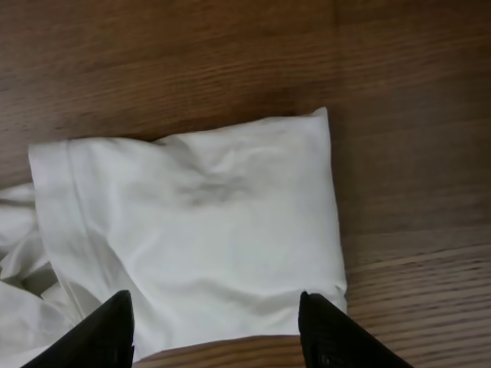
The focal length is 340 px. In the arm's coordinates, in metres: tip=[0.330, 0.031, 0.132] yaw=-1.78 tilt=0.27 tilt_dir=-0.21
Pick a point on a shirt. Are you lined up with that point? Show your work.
Shirt: pixel (196, 227)
Spot straight below the gripper: (224, 207)
Gap right in the picture ≈ -0.017 m
Gap up in the picture ≈ -0.014 m
Picture right, in the arm's axes = (cos(yaw), sin(yaw)) = (cos(-1.78), sin(-1.78)) = (-0.208, -0.978)
Picture up, in the arm's axes = (-sin(yaw), cos(yaw)) = (0.978, -0.208)
Move = gap right × picture right + gap up × picture up = -0.017 × (-0.208, -0.978) + (-0.014) × (0.978, -0.208) = (-0.010, 0.020) m
Goal = tip + move = (0.330, 0.031) + (-0.010, 0.020) = (0.320, 0.051) m
Length of the move = √((-0.010)² + 0.020²) = 0.022 m
Lined up (within 0.02 m)? 0.022 ≥ 0.02, so no
